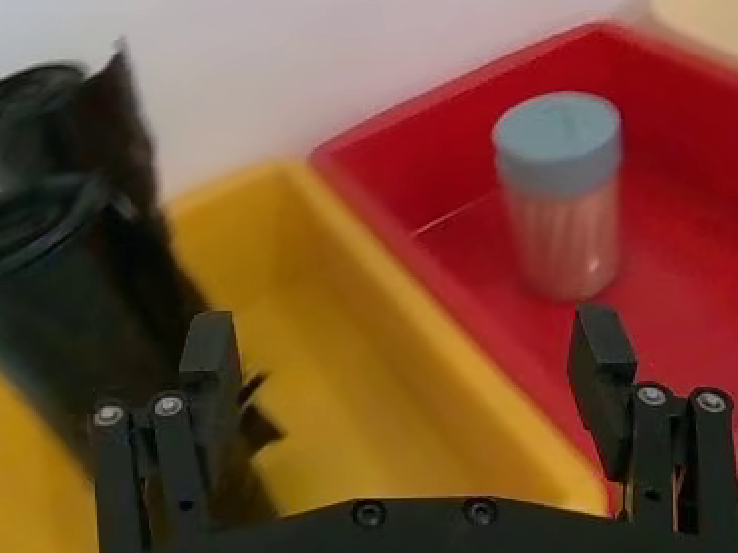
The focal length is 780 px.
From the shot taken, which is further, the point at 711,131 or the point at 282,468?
the point at 711,131

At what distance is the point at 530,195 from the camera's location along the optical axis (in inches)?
13.02

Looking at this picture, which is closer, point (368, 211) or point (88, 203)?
point (88, 203)

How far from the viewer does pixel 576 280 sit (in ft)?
1.172

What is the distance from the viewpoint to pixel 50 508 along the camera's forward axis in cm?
32.6

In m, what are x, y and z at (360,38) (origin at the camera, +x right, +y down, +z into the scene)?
(-0.004, -0.119, 0.386)

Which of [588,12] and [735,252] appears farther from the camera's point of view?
[588,12]

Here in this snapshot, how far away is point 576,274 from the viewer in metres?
0.354

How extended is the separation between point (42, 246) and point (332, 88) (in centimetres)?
23.4

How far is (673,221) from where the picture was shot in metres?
0.394

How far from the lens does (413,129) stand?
1.314 feet

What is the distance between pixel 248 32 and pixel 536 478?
0.798 ft

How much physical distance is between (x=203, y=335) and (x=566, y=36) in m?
0.330

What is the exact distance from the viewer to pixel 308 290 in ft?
1.350

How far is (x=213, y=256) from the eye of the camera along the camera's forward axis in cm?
39.1

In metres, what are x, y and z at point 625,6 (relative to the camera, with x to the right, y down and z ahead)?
(0.148, -0.156, 0.442)

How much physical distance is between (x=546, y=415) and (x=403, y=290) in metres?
0.078
